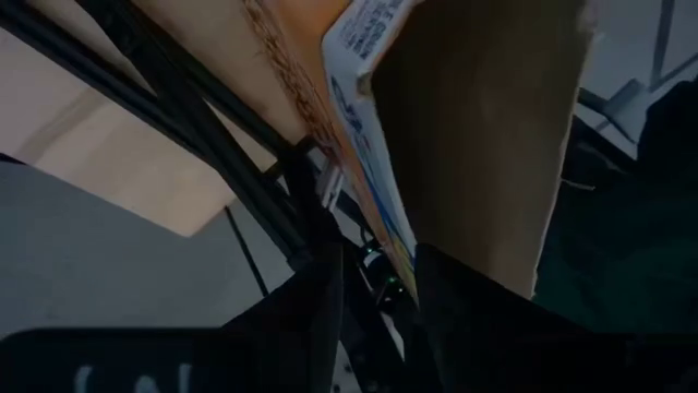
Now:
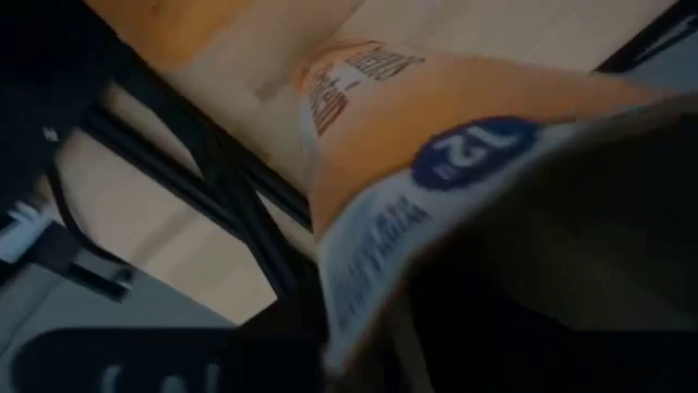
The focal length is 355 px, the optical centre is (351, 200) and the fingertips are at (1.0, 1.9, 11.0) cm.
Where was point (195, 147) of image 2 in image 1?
[103, 15]
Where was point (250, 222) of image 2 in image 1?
[190, 111]
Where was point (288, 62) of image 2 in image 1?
out of view
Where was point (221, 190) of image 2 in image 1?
[137, 66]
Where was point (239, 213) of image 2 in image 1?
[176, 100]
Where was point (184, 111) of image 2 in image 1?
out of view
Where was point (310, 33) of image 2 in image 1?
out of view
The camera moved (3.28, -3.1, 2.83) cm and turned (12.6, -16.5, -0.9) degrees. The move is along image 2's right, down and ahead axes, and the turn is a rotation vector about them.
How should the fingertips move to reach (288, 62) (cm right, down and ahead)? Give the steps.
Match in image 1: out of view, so can't triangulate
Estimated depth ≈ 31.5 cm
Right of the camera = (x − centre x) × depth ÷ focal length = (288 − 351) × 31.5 ÷ 355 = -5.6 cm
Down from the camera = (y − centre y) × depth ÷ focal length = (62 − 200) × 31.5 ÷ 355 = -12.2 cm
Offset = (right, down, depth) − fingertips = (-5.6, -12.2, 31.5) − (1.0, 1.9, 11.0) = (-6.6, -14.1, 20.5) cm
Would closing now pinch that exact spot? no
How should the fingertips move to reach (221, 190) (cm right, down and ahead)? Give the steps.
Match in image 1: (137, 66)
Lens distortion: small
Without the rotation = (137, 66) rotated by (-12.6, 16.5, 0.9) degrees = (267, 158)
Parallax in x = 267 − 221 = 46 px
Pixels from centre = 267 − 351 = -84 px
Depth = (focal length × move right − pixels from centre × move ahead) ÷ parallax = (355 × 3.28 − (-84) × 2.83) ÷ 46 = (1164.4 − (-237.72)) ÷ 46 = 1402.12 ÷ 46 = 30.5 cm
Right of the camera = (x − centre x) × depth ÷ focal length = (221 − 351) × 30.5 ÷ 355 = -11.2 cm
Down from the camera = (y − centre y) × depth ÷ focal length = (190 − 200) × 30.5 ÷ 355 = -0.9 cm
Offset = (right, down, depth) − fingertips = (-11.2, -0.9, 30.5) − (1.0, 1.9, 11.0) = (-12.2, -2.8, 19.5) cm
Would closing now pinch that exact spot? no
